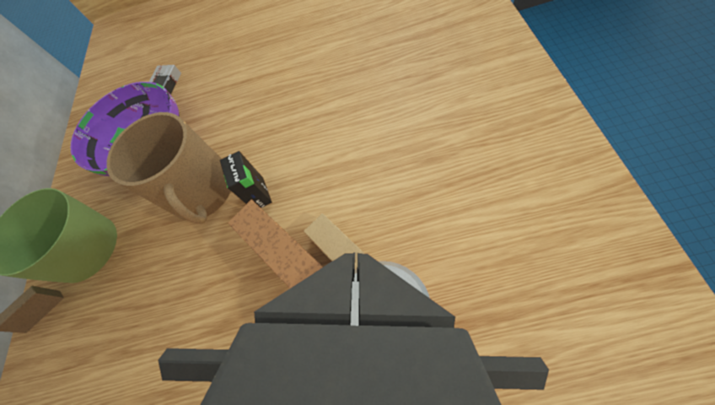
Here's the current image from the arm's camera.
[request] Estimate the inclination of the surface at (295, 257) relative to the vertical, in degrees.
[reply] 90
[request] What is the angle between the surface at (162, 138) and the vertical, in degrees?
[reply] 0
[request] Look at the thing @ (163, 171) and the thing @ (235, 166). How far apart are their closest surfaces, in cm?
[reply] 2.1
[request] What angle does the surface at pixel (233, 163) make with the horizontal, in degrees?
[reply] 0
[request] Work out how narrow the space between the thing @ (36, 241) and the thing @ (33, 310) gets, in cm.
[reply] 0.7
